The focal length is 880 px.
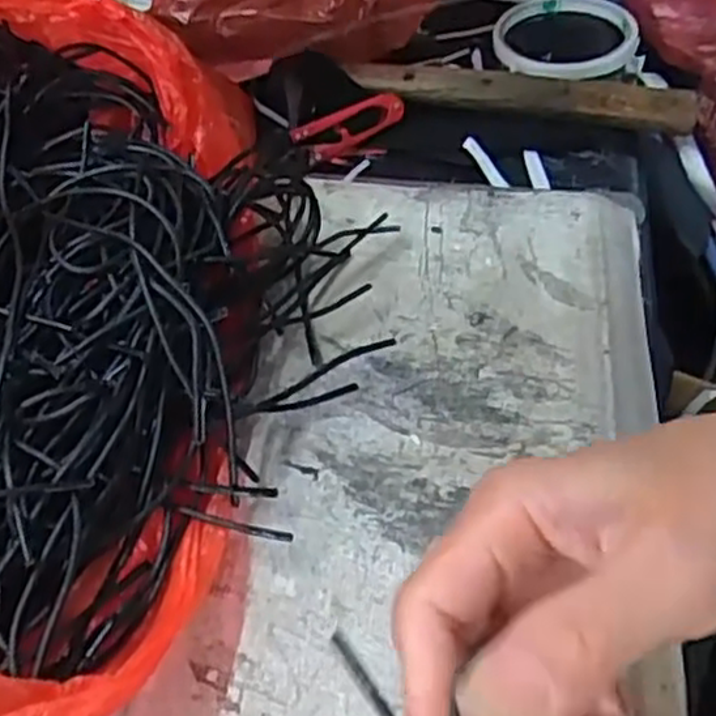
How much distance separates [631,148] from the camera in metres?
0.477

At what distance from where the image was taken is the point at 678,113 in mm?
467

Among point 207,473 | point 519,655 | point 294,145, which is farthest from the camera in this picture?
point 294,145

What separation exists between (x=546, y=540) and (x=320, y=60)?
336 millimetres

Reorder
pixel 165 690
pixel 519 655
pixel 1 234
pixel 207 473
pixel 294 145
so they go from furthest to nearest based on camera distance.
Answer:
pixel 294 145
pixel 1 234
pixel 207 473
pixel 165 690
pixel 519 655

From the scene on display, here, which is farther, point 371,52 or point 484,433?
point 371,52

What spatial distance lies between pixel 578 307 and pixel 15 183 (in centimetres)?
24.7

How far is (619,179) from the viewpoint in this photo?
46.1 centimetres

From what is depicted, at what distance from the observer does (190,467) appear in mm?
324

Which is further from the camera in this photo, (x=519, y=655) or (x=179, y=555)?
(x=179, y=555)

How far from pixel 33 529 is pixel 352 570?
10.5 cm

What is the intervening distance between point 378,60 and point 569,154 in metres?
0.122

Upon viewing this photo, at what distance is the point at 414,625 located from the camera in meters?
0.222

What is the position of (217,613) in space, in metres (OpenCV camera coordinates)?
(-0.046, 0.082, 0.299)

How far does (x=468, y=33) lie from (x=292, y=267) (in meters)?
0.258

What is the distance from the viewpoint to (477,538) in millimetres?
226

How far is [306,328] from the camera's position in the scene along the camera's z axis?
1.198 feet

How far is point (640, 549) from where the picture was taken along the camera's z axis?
0.677ft

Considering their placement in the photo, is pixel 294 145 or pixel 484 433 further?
pixel 294 145

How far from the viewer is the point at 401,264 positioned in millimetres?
393

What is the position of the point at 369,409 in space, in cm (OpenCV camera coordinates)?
(0.4, 1.9, 34.6)

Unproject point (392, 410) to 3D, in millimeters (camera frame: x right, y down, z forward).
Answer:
(13, 19, 344)

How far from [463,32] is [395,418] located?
318mm
